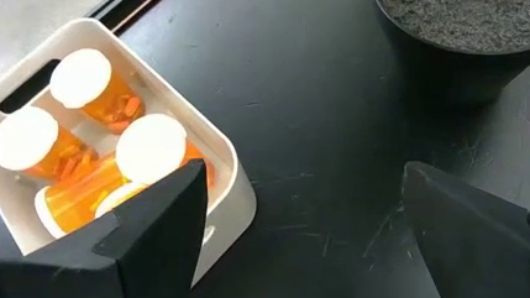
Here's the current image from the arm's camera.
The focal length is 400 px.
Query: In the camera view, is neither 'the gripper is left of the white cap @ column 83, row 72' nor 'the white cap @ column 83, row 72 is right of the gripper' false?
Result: No.
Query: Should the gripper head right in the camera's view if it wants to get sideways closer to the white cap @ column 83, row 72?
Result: No.
